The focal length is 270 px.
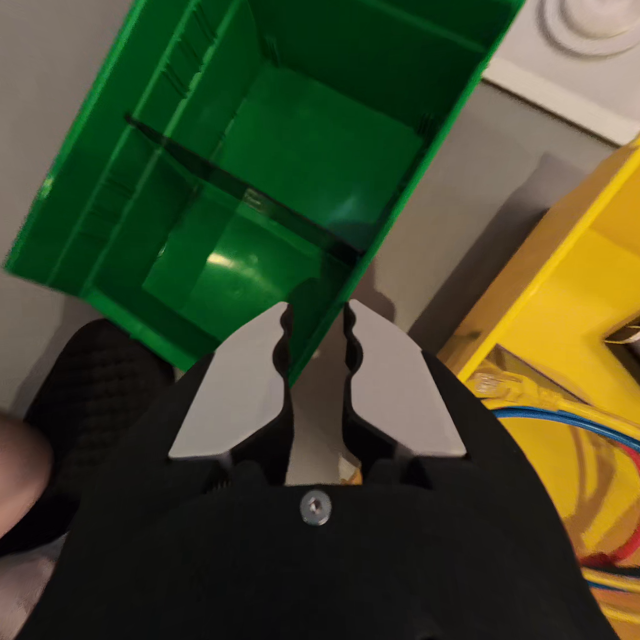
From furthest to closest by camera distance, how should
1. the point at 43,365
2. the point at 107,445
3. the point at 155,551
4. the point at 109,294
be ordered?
the point at 43,365 → the point at 107,445 → the point at 109,294 → the point at 155,551

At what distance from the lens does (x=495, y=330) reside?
13.7 cm

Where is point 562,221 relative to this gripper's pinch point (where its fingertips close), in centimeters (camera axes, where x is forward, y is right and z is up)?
(1.5, 14.6, 5.2)

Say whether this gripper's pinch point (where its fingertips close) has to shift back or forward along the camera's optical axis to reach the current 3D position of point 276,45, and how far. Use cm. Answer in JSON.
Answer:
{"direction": "forward", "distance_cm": 9.4}

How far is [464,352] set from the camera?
0.161 meters

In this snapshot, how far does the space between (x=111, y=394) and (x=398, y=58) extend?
379mm

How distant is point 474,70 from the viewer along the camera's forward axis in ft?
0.565

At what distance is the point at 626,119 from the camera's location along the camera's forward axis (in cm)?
21.0

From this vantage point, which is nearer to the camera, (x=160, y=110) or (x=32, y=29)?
(x=160, y=110)

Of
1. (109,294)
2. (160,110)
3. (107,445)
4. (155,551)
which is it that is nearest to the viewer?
(155,551)

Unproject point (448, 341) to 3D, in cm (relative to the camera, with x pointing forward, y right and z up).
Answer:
(22.8, 10.9, -1.9)

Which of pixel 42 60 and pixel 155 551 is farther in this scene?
pixel 42 60

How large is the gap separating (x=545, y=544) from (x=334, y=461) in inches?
8.81

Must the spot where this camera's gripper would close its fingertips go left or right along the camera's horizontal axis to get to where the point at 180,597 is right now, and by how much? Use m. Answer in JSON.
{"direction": "left", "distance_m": 0.020}

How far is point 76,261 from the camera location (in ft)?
0.709

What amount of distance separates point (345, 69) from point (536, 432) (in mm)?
343

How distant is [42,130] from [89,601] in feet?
1.522

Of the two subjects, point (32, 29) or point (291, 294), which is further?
point (32, 29)

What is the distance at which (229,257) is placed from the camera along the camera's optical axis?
26.7 cm

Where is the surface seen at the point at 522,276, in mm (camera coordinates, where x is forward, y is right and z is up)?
(160, 121, 26)

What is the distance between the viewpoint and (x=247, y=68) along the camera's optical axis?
0.817ft

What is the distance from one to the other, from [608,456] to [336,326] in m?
0.240

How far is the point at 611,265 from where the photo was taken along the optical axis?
0.215 m

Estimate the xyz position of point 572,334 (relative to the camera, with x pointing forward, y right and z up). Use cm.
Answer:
(21.9, 20.6, -1.2)

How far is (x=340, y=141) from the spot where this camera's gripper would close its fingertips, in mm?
192

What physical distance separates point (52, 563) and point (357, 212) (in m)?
0.542

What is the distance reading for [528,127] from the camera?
22.6 centimetres
